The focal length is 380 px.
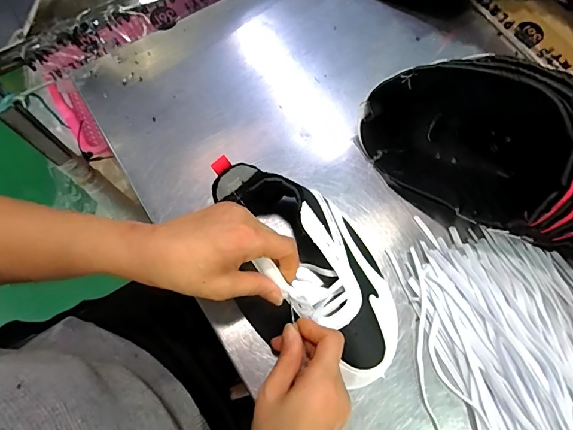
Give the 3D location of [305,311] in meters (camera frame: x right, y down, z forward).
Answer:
(0.017, 0.086, 0.341)

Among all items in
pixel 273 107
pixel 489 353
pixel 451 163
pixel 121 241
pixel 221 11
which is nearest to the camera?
pixel 121 241

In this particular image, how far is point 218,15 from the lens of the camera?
507 mm

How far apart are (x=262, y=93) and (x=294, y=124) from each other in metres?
0.06

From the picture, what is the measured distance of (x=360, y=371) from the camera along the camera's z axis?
335 mm

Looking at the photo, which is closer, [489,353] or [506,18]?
[489,353]

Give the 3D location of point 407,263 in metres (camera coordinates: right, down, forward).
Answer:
(0.122, 0.049, 0.390)

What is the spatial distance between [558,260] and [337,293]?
241 mm

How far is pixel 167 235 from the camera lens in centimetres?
28.6

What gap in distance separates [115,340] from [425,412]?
0.32 m

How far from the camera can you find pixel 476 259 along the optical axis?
1.238 ft

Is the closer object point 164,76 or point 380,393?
point 380,393

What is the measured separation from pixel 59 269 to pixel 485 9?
572 millimetres

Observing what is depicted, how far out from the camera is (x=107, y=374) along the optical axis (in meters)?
0.33

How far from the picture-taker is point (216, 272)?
11.27 inches

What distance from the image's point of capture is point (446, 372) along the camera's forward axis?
35.6 cm

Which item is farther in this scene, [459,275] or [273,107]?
[273,107]

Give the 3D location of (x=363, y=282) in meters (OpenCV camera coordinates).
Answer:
(0.071, 0.062, 0.354)

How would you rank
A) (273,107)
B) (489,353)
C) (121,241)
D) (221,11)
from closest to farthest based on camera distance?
1. (121,241)
2. (489,353)
3. (273,107)
4. (221,11)

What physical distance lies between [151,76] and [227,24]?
0.399ft

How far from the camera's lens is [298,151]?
0.43 m

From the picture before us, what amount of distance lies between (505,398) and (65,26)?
631 mm

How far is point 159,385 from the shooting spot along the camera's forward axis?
0.39 metres
